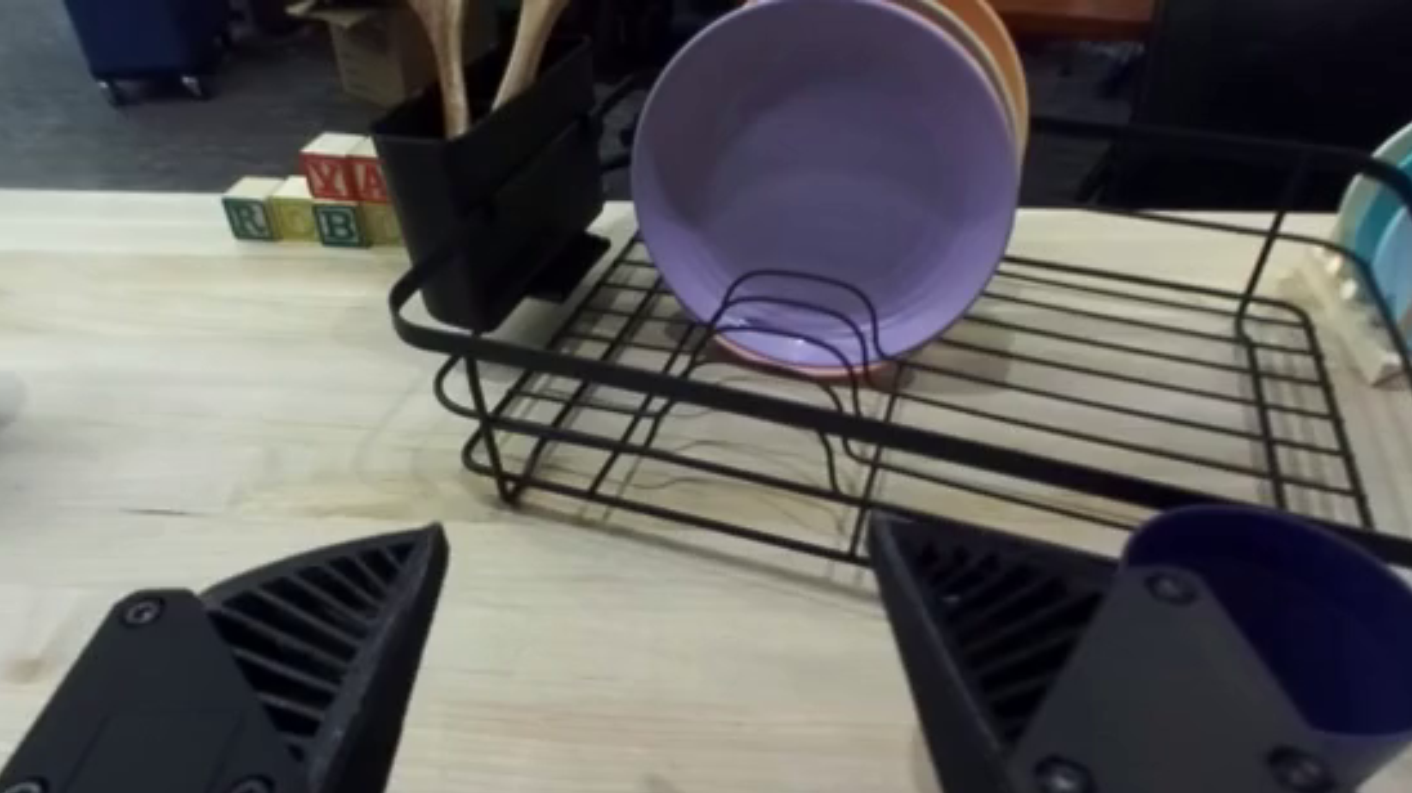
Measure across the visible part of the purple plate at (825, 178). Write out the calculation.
Actual size ≈ 17.3 cm
Edge pixels: (632, 187), (1016, 187)
Apparent size = 1016 - 632 = 384 px
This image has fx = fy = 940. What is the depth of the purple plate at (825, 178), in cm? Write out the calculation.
Distance = focal length · actual size / apparent size = 940 · 17.3 / 384 = 42.3 cm
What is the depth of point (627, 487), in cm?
42.0
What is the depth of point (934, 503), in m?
0.409
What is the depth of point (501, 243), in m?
0.446
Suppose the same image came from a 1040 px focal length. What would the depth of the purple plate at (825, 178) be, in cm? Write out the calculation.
Distance = focal length · actual size / apparent size = 1040 · 17.3 / 384 = 46.9 cm
